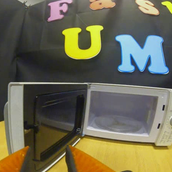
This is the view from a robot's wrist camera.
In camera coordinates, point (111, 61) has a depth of 78.3 cm.
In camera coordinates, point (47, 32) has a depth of 92.6 cm.
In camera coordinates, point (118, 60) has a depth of 77.0 cm.
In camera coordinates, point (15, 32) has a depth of 90.2 cm.
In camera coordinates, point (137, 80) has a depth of 73.1 cm.
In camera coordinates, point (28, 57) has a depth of 93.2 cm.
